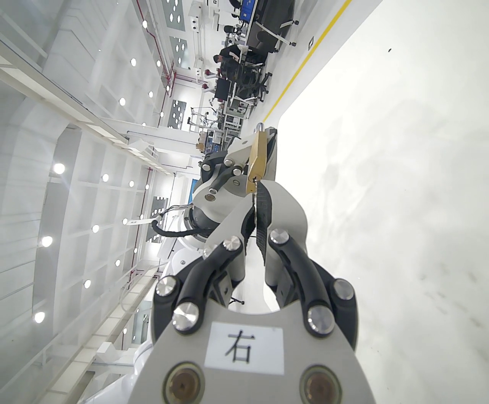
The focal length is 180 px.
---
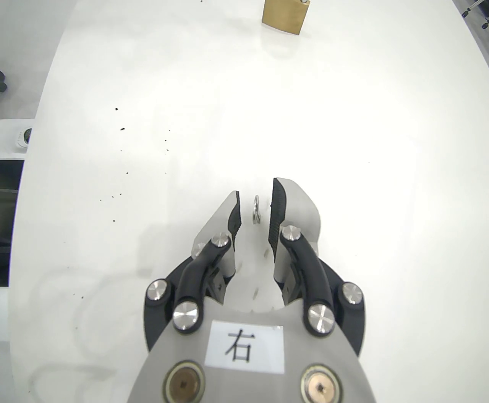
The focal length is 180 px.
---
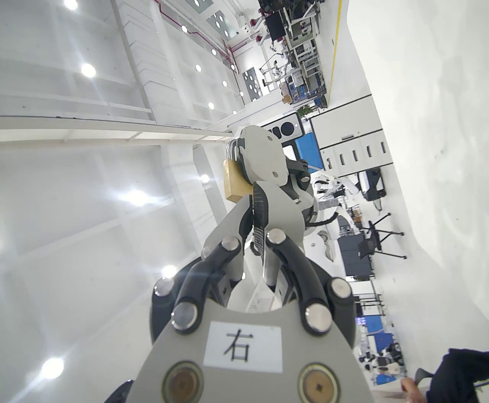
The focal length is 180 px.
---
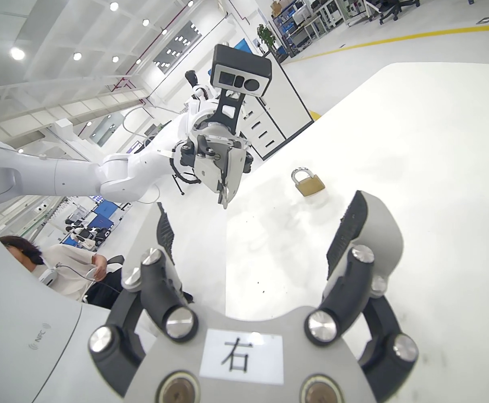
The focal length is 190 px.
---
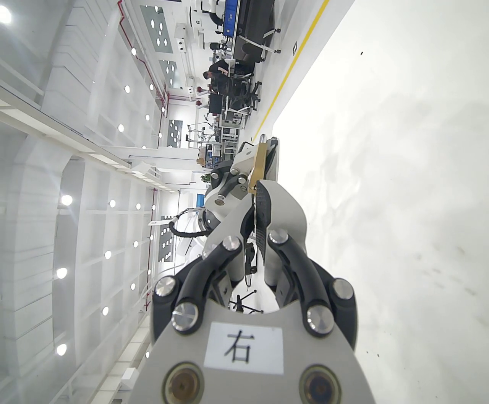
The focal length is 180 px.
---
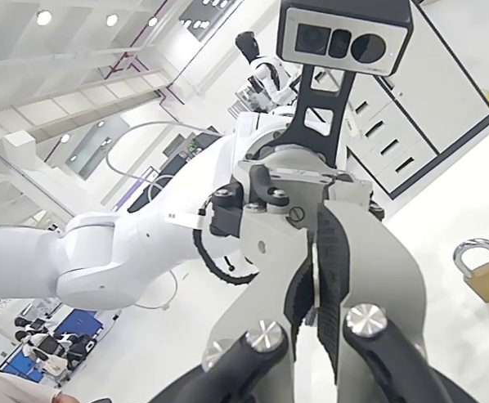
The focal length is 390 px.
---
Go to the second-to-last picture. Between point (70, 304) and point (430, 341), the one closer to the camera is point (430, 341).
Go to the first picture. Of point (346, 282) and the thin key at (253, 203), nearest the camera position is point (346, 282).
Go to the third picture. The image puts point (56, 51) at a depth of 2.7 m.
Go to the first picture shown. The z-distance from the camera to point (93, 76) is 3.4 m.
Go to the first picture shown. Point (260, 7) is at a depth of 2.3 m.
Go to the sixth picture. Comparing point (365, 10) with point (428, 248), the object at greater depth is point (428, 248).
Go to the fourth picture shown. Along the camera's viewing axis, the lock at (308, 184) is 0.4 m out.
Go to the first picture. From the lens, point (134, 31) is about 4.3 m away.
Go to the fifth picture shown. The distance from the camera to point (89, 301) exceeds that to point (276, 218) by 3.5 m.
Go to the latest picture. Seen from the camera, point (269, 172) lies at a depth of 0.2 m.
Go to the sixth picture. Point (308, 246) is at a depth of 0.1 m.
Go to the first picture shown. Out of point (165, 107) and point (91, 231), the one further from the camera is point (165, 107).
